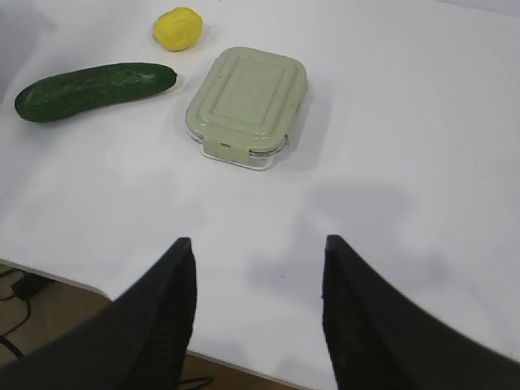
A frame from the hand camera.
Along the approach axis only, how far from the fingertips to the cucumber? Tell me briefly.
The cucumber is 33.6 cm ahead.
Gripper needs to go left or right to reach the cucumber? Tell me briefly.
Left, no doubt.
